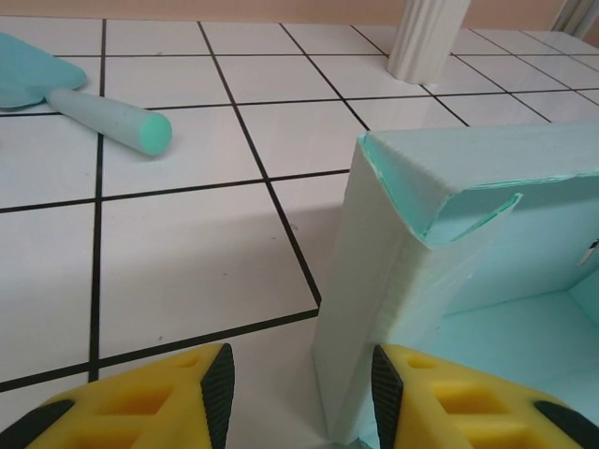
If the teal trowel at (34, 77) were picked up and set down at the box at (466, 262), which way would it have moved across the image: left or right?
Right
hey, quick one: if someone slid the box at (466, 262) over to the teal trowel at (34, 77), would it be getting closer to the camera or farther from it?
Farther
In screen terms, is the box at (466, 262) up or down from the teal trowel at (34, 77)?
Down
